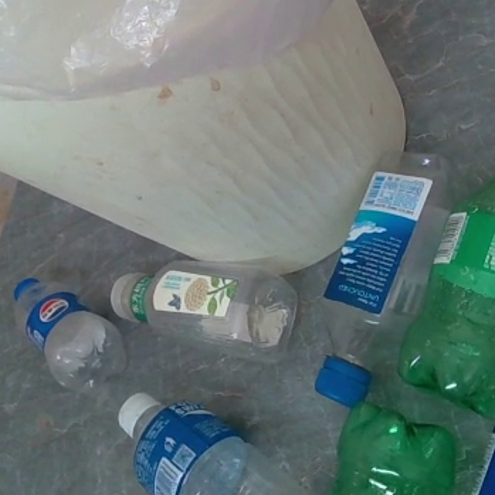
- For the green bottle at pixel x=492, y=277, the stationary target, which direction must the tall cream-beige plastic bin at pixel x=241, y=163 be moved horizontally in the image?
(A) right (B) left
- A
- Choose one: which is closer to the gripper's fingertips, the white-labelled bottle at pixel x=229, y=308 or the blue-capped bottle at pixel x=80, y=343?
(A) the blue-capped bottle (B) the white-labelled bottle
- B
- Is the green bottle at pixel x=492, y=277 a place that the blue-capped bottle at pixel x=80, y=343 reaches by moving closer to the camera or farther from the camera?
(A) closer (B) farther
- A
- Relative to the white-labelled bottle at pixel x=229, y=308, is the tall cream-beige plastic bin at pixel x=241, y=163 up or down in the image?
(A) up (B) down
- A
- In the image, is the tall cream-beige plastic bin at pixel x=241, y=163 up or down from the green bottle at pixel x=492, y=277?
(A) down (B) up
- B
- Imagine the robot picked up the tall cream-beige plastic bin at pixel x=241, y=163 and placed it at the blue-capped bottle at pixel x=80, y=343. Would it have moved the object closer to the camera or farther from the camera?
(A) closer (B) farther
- B
